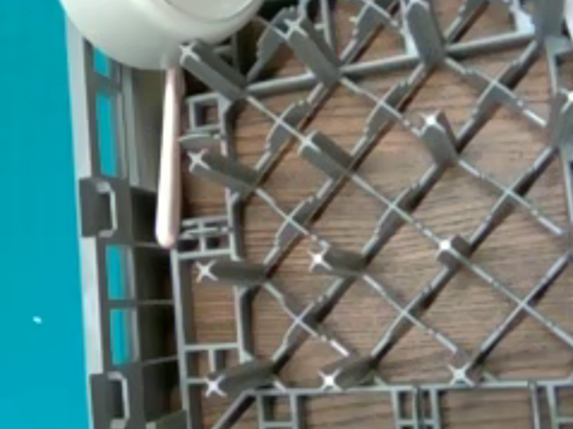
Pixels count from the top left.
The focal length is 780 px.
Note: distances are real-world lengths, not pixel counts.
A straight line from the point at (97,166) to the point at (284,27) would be 13.1 centimeters long.
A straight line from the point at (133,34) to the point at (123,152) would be 6.4 centimeters long.
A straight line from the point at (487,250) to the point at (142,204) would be 17.8 centimeters long.
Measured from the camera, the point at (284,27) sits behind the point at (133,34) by 6.1 centimeters.
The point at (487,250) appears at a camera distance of 41.1 centimeters.
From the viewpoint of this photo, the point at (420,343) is 41.3 centimeters away.
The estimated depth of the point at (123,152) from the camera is 40.4 centimeters.
